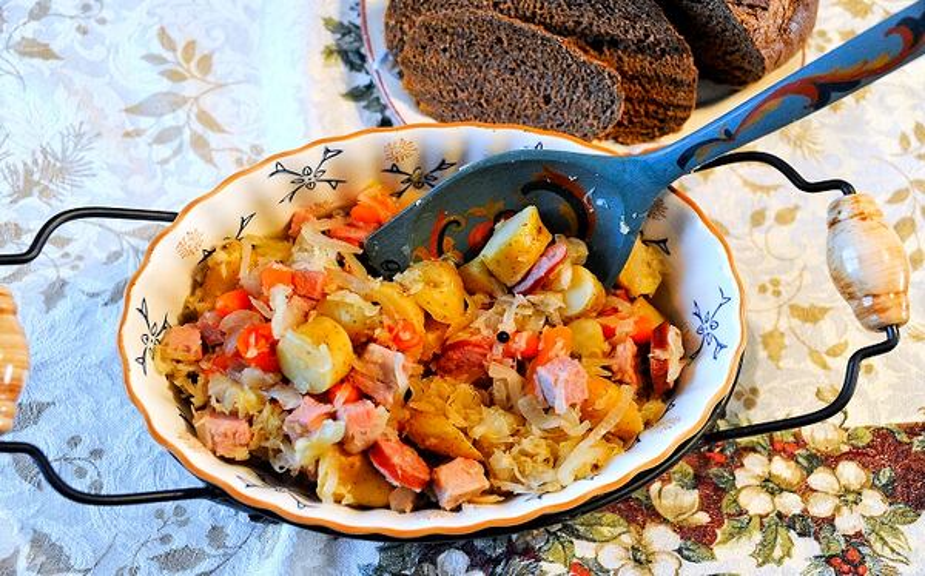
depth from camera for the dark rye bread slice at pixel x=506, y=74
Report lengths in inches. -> 28.9
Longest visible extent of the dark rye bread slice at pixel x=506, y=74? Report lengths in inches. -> 4.4
